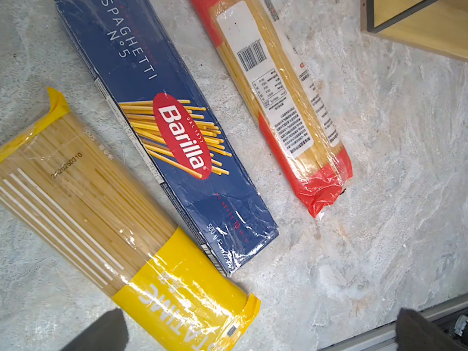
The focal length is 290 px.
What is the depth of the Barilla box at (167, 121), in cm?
25.9
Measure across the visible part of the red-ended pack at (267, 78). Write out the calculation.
True size ≈ 8.5 cm
Endpoints: (241, 93), (302, 60)
Size in the image = √((302 - 241)² + (93 - 60)²) = 69 px
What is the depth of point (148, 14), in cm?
26.1
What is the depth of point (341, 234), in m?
0.401
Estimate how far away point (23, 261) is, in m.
0.237
